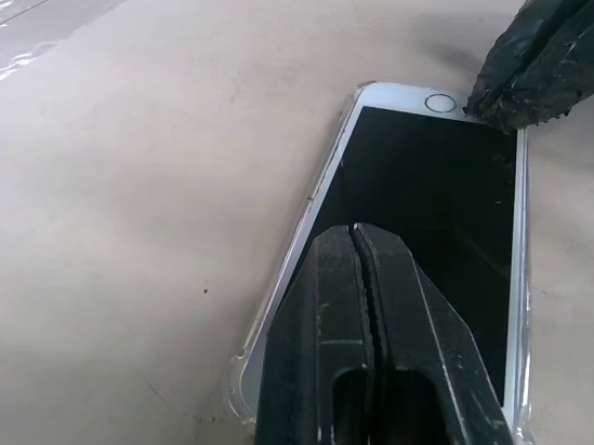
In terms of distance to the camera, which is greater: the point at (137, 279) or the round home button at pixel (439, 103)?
the round home button at pixel (439, 103)
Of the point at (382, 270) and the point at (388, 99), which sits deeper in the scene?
the point at (388, 99)
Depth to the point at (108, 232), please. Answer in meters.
around 0.119 m
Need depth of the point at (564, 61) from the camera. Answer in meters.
around 0.118 m
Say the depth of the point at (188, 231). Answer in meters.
around 0.119 m
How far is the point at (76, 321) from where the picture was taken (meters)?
around 0.103 m
